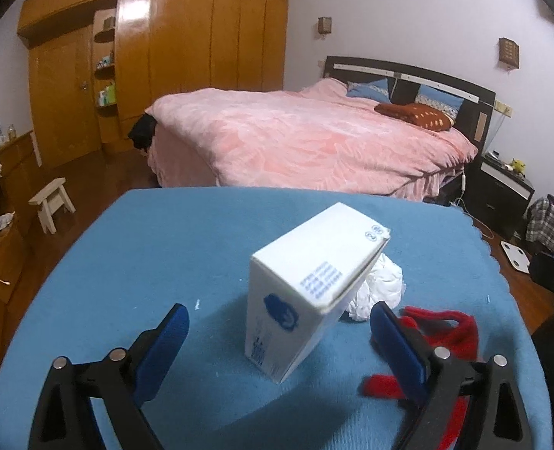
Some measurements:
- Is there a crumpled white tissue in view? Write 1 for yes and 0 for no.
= 1
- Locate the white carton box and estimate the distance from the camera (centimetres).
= (310,295), 7 cm
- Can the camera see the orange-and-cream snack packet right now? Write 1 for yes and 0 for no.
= 0
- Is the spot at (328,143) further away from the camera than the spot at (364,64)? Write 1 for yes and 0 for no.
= 0
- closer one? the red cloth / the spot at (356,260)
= spot at (356,260)
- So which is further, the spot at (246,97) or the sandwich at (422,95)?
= Can't see any sandwich
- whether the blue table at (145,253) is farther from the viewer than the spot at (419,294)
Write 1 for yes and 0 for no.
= 1
